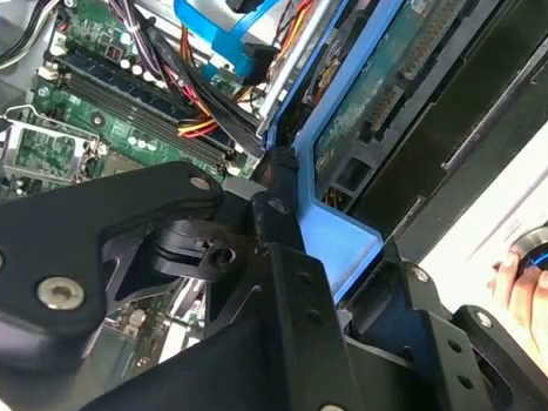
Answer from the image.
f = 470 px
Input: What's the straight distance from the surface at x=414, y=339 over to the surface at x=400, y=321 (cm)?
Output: 1.0 centimetres
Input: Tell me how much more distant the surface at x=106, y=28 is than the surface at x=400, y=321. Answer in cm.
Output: 23.3 centimetres
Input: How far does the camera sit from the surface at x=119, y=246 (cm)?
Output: 8.6 centimetres
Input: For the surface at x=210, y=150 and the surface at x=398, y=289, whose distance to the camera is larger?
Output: The surface at x=210, y=150
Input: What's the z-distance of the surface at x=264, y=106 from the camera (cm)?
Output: 22.5 centimetres
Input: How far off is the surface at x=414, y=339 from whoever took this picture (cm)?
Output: 9.4 centimetres
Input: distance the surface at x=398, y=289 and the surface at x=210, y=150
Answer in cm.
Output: 27.4 centimetres
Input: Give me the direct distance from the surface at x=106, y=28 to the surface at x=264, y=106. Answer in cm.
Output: 17.7 centimetres
